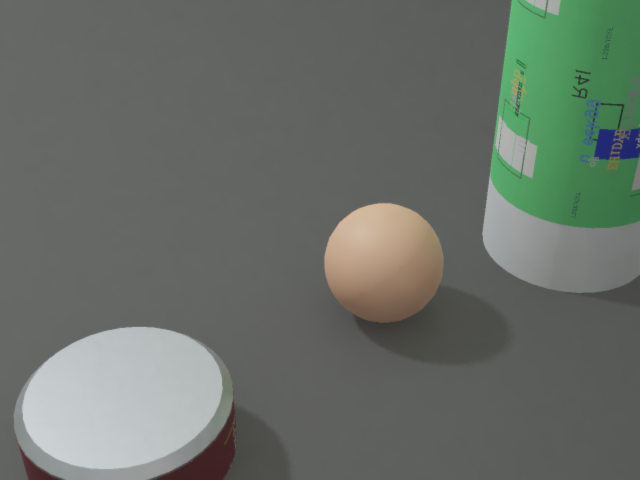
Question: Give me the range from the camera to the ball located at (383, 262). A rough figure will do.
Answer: approx. 41 cm

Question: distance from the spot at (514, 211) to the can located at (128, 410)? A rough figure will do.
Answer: approx. 22 cm

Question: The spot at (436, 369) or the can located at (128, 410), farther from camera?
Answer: the spot at (436, 369)

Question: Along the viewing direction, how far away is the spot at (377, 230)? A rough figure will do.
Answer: approx. 41 cm

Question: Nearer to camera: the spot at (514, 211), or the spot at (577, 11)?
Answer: the spot at (577, 11)

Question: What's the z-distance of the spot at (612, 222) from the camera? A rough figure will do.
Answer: approx. 44 cm

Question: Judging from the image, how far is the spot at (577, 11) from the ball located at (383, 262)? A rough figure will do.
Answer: approx. 14 cm

